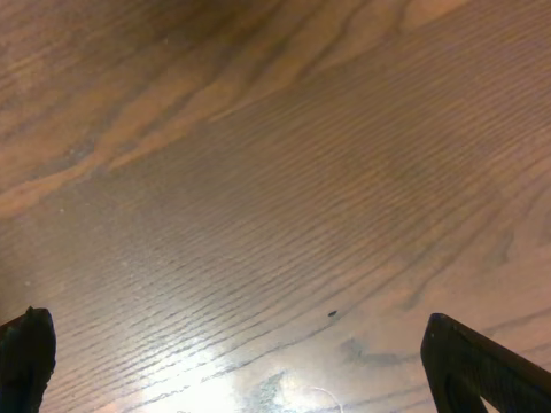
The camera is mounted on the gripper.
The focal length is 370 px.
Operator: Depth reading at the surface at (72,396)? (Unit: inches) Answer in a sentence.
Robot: That's 9.8 inches.
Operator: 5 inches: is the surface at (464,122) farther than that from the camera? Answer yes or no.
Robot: yes
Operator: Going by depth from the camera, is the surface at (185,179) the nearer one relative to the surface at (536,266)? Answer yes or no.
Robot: yes
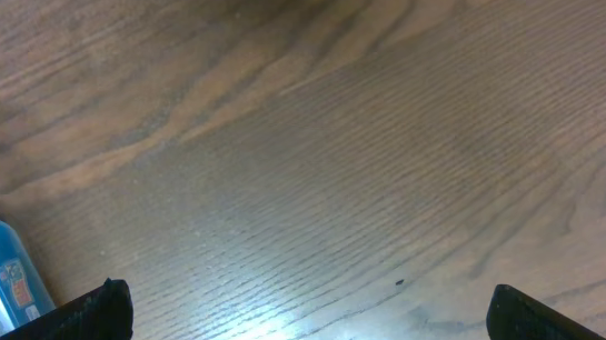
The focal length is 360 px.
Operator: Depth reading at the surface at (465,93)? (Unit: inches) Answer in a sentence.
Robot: That's 9.9 inches.
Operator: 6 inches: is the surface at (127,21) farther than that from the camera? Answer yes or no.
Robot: yes
